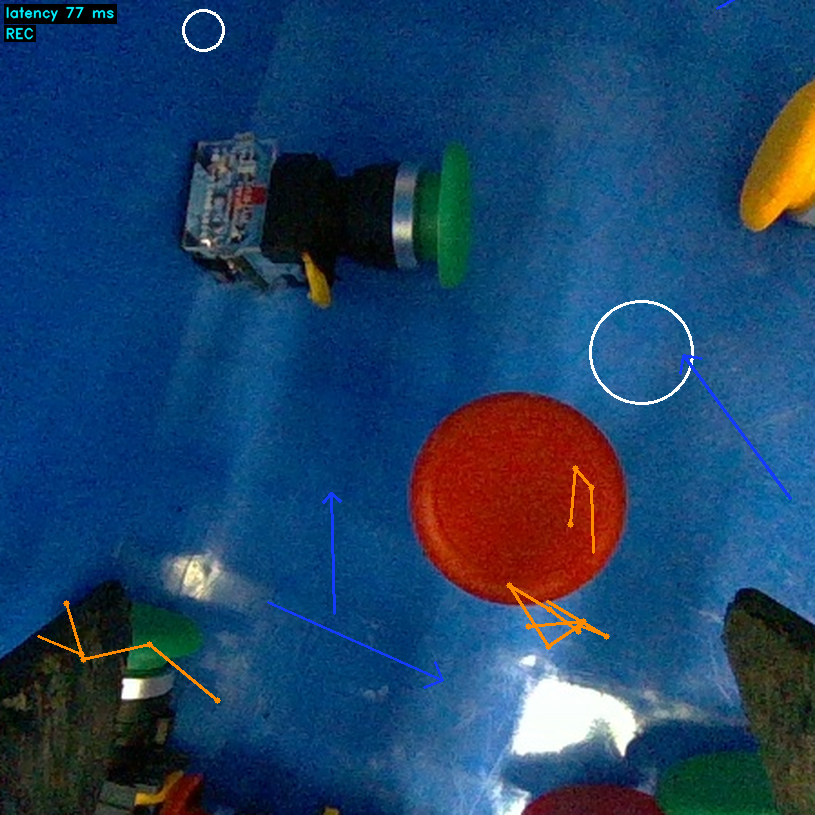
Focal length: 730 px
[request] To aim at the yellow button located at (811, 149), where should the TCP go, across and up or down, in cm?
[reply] Adjust 10.3cm to the right and 4.4cm up.
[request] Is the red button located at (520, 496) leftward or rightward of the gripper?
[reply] Right.
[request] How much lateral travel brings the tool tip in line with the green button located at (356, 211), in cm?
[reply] Approximately 0.8cm to the left.
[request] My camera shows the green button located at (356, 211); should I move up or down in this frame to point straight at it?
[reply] Go up to aim at the green button located at (356, 211).
